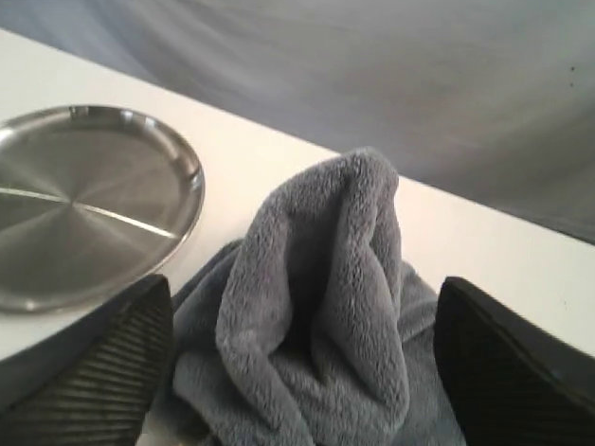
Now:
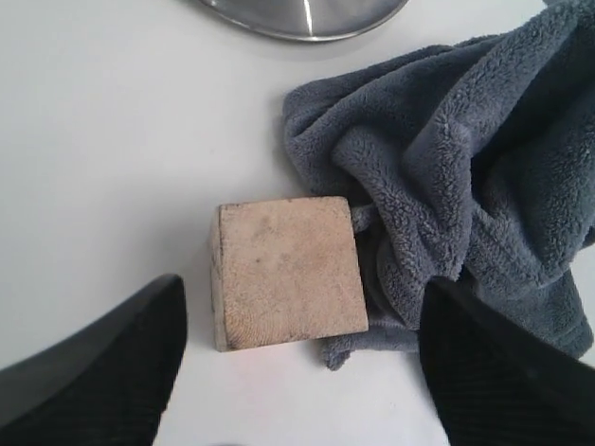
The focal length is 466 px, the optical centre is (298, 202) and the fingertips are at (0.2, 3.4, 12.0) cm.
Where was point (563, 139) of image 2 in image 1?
[333, 298]
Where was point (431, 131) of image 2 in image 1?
[220, 349]
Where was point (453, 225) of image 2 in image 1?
[279, 425]
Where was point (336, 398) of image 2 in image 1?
out of view
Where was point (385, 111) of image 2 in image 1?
[198, 330]
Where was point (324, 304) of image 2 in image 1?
out of view
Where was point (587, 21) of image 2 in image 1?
[290, 208]
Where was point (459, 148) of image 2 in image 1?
[247, 355]
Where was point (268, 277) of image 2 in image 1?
out of view
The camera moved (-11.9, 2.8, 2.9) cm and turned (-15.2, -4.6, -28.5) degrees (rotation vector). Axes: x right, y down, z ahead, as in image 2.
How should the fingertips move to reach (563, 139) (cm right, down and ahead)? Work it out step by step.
Same point in image 1: (333, 298)
Lens distortion: small
With the camera's turn undone = (333, 298) rotated by (15.2, 4.6, 28.5) degrees = (349, 192)
Disparity in x = 349 - 563 = -214 px
Pixels from centre = 349 - 298 = 51 px
Depth = (focal length * move right - pixels from centre * move ahead) / disparity = (466 * (-11.9) - 51 * 2.9) / (-214) = (-5545.4 - 147.9) / (-214) = -5693.3 / (-214) = 26.6 cm
Right of the camera: about 14.9 cm
Down from the camera: about -3.6 cm
Offset = (right, down, depth) - fingertips = (14.9, -3.6, 26.6) - (0.2, 3.4, 12.0) = (14.7, -7.0, 14.6) cm
Is that point where the fingertips would close? no
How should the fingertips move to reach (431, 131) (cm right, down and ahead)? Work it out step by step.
Same point in image 1: (220, 349)
Lens distortion: small
With the camera's turn undone = (220, 349) rotated by (15.2, 4.6, 28.5) degrees = (231, 182)
Disparity in x = 231 - 431 = -200 px
Pixels from centre = 231 - 298 = -67 px
Depth = (focal length * move right - pixels from centre * move ahead) / disparity = (466 * (-11.9) - (-67) * 2.9) / (-200) = (-5545.4 - (-194.3)) / (-200) = -5351.1 / (-200) = 26.8 cm
Right of the camera = (x - centre x) * depth / focal length = (431 - 298) * 26.8 / 466 = 7.6 cm
Down from the camera = (y - centre y) * depth / focal length = (131 - 202) * 26.8 / 466 = -4.1 cm
Offset = (right, down, depth) - fingertips = (7.6, -4.1, 26.8) - (0.2, 3.4, 12.0) = (7.4, -7.5, 14.8) cm
Is that point where the fingertips would close? no
